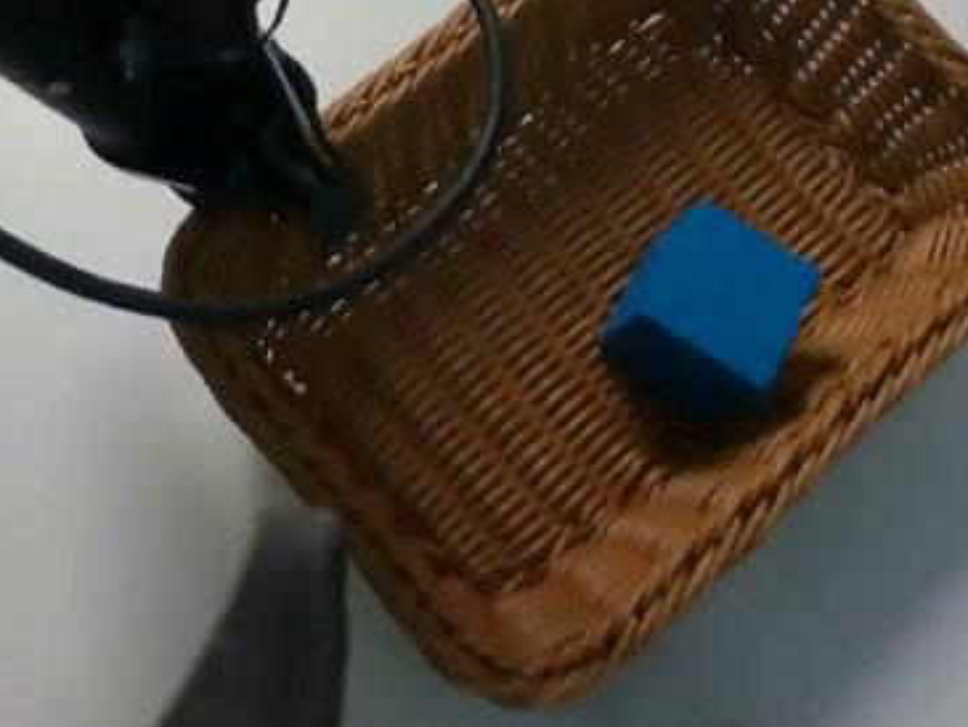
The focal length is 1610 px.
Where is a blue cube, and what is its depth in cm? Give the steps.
Position in the image: (714, 306)
Edge pixels: (663, 402), (760, 229)
Apparent size = √((760 - 663)² + (402 - 229)²) = 198 px
Real size ≈ 7.4 cm
Depth = focal length · real size / apparent size = 1610 · 7.4 / 198 = 60.2 cm
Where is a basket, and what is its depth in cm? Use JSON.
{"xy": [926, 38], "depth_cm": 60.4}
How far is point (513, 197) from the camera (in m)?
0.635
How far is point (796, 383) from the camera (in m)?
0.554
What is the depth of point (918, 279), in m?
0.576
